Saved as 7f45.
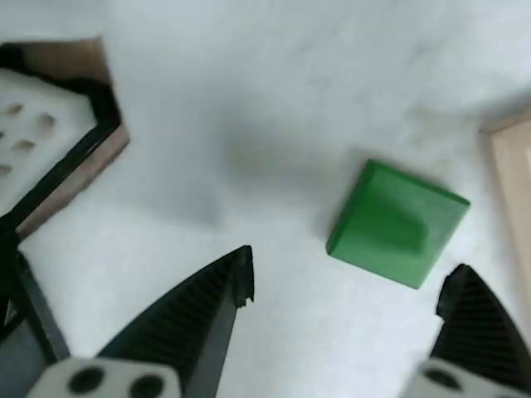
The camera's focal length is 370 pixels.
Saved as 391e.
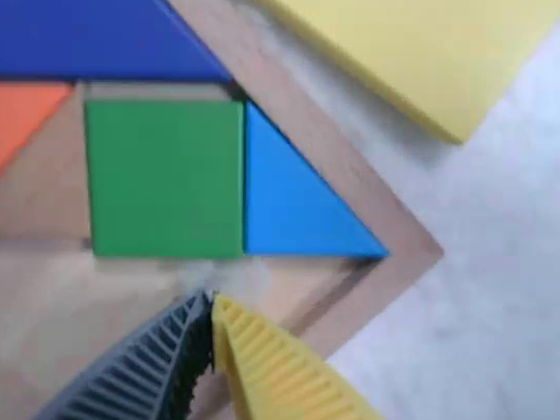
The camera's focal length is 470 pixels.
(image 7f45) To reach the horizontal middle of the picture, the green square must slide left.
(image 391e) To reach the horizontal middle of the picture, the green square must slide right.
